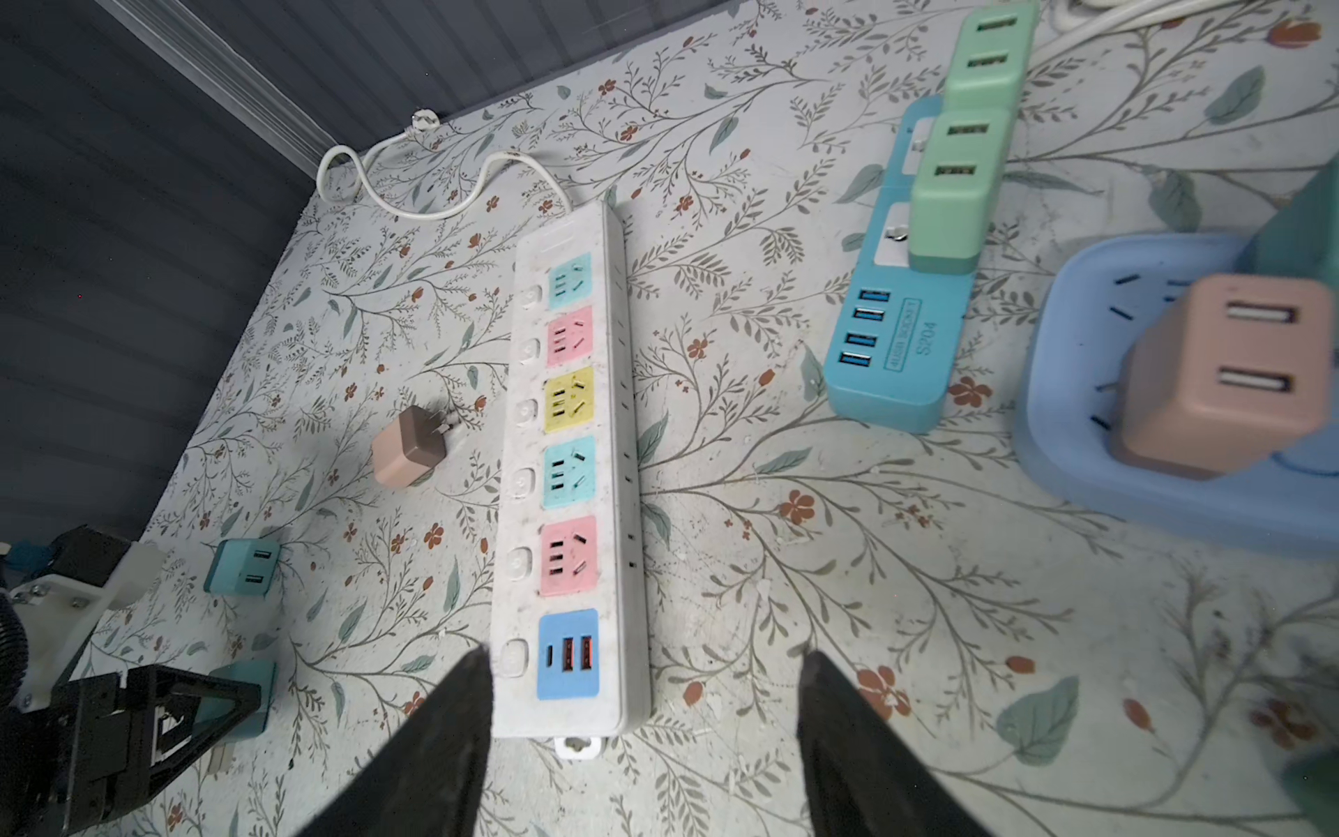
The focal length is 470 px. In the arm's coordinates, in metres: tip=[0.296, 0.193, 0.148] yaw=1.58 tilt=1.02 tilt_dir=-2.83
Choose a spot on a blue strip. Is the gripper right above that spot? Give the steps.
Blue strip: pixel (906, 340)
Going straight down, the gripper lands at: (778, 672)
Error right in the image ≈ 0.079 m
Error up in the image ≈ 0.118 m
Image right, in the arm's axes = (cos(yaw), sin(yaw)) = (cos(1.58), sin(1.58)) = (-0.009, 1.000)
Image up, in the arm's axes = (-sin(yaw), cos(yaw)) = (-1.000, -0.009)
Move = error right × image right + error up × image up = 0.079 × (-0.009, 1.000) + 0.118 × (-1.000, -0.009) = (-0.119, 0.078) m
New position = tip + move = (0.296, 0.193) + (-0.119, 0.078) = (0.177, 0.271) m
Distance to move = √((-0.119)² + 0.078²) = 0.142 m
Lined up (within 0.02 m)? 0.142 ≥ 0.02, so no
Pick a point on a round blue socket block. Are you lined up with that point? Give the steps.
Round blue socket block: pixel (1072, 450)
Going straight down, the gripper lands at: (778, 672)
Error right in the image ≈ 0.118 m
Error up in the image ≈ 0.063 m
Image right, in the arm's axes = (cos(yaw), sin(yaw)) = (cos(1.58), sin(1.58)) = (-0.009, 1.000)
Image up, in the arm's axes = (-sin(yaw), cos(yaw)) = (-1.000, -0.009)
Move = error right × image right + error up × image up = 0.118 × (-0.009, 1.000) + 0.063 × (-1.000, -0.009) = (-0.064, 0.117) m
New position = tip + move = (0.296, 0.193) + (-0.064, 0.117) = (0.232, 0.310) m
Distance to move = √((-0.064)² + 0.117²) = 0.133 m
Lined up (within 0.02 m)? 0.133 ≥ 0.02, so no
